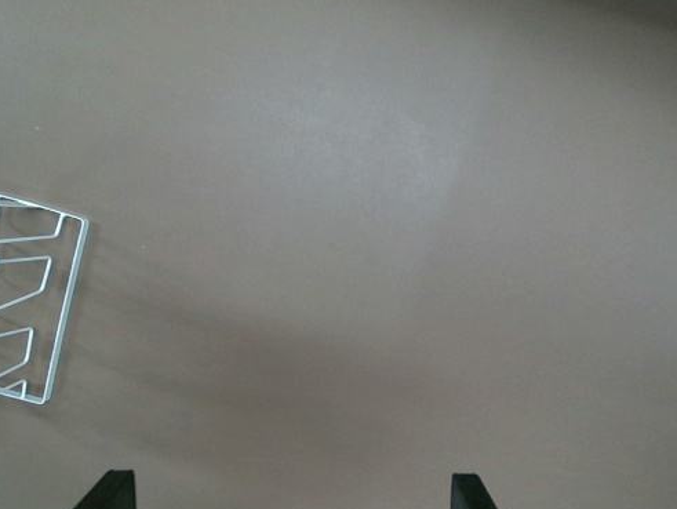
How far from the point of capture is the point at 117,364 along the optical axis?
62.1 centimetres

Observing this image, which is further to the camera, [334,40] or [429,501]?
[429,501]

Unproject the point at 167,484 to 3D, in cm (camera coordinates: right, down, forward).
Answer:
(-20.9, 28.1, 63.3)

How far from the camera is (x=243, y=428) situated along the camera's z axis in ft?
2.062

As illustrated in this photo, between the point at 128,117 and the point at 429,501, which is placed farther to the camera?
the point at 429,501

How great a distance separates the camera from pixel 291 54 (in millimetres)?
598

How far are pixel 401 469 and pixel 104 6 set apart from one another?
0.630 meters

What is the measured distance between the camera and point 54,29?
1.943 ft

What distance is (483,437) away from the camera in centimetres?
63.4

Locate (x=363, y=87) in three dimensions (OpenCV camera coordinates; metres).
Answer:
(0.027, -0.184, 0.602)

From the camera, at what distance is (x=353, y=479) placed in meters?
0.635

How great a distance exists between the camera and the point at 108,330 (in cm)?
61.8

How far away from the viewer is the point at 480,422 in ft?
2.076

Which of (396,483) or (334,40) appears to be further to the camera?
(396,483)

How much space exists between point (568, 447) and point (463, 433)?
12.9cm

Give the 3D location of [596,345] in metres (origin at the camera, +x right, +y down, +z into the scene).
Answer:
(0.304, 0.108, 0.628)

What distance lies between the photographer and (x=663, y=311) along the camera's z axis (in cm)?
62.6

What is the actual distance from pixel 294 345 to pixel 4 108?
0.422 metres

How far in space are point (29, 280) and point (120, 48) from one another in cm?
28.3

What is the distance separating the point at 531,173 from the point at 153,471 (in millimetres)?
568

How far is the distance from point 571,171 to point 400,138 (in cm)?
19.8
